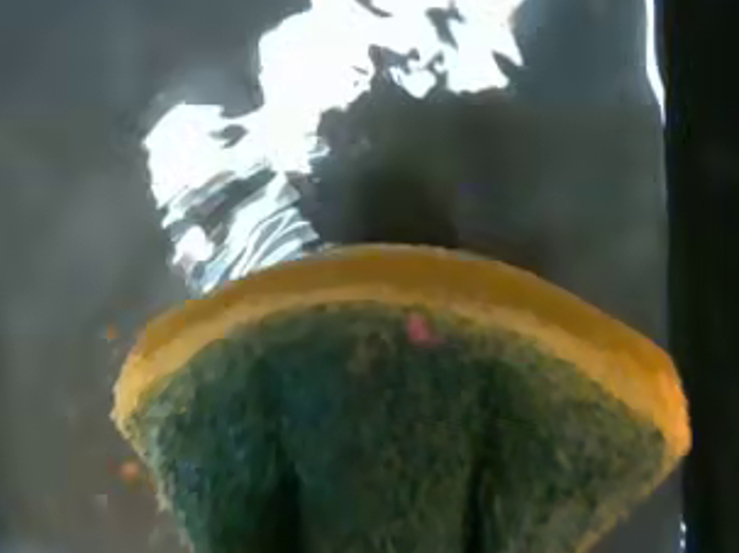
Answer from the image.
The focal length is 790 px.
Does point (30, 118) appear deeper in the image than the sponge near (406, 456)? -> yes
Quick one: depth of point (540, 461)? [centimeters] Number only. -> 7.6
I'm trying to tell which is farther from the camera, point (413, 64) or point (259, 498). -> point (413, 64)
